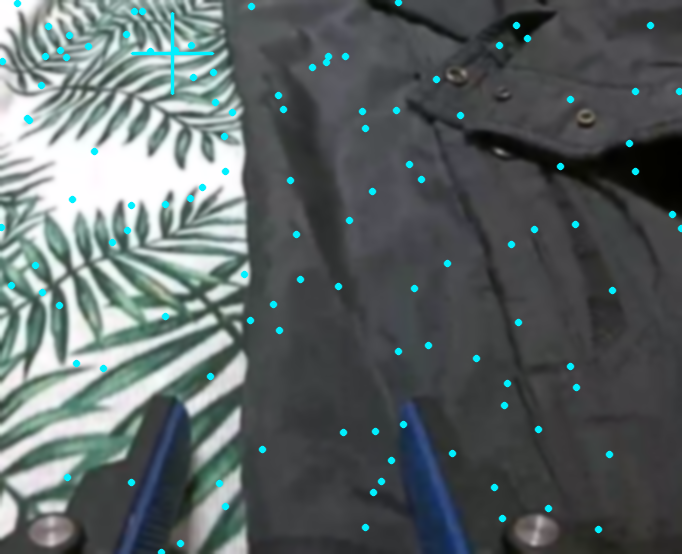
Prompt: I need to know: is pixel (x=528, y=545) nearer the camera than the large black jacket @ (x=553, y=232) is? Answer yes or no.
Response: Yes

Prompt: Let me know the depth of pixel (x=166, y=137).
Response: 24.2 cm

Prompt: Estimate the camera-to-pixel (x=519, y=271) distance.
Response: 17.1 cm

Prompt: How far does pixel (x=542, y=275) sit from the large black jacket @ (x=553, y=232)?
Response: 2.3 cm

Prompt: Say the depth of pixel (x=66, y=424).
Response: 13.4 cm

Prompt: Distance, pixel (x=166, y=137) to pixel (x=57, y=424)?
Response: 14.4 cm

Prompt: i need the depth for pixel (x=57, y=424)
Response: 13.4 cm

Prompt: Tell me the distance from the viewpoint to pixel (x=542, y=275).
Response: 16.9 cm

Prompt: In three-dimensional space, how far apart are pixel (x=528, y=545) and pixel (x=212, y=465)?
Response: 7.6 cm

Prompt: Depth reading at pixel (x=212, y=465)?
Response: 12.8 cm

